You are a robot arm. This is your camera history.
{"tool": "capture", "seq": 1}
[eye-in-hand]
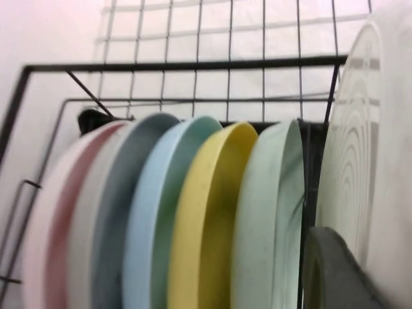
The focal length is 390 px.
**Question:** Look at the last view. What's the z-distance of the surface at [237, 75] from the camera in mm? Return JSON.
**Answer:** {"result_mm": 474}

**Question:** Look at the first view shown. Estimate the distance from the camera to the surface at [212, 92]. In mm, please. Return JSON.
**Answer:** {"result_mm": 472}

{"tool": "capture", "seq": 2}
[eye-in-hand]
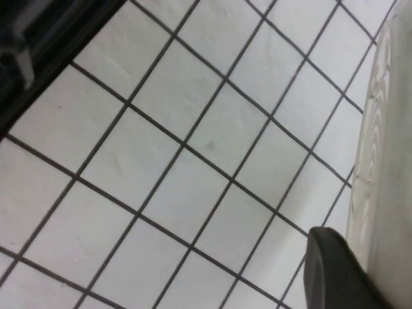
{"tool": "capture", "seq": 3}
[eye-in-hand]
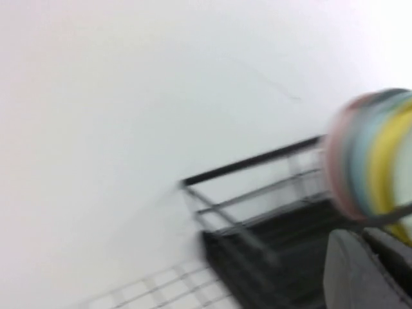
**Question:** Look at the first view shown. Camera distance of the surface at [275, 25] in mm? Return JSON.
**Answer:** {"result_mm": 503}

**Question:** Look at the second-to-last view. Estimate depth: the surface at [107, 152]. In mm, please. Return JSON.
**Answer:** {"result_mm": 226}

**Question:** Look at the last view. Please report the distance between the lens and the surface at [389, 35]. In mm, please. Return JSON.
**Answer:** {"result_mm": 644}

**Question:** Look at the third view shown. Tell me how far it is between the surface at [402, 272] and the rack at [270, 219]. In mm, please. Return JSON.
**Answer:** {"result_mm": 517}

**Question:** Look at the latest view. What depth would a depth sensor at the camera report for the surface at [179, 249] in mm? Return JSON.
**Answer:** {"result_mm": 560}

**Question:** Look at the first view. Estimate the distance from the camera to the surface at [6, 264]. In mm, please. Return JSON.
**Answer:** {"result_mm": 414}

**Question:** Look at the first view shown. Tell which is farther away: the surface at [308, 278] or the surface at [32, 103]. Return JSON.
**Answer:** {"result": "surface at [32, 103]"}

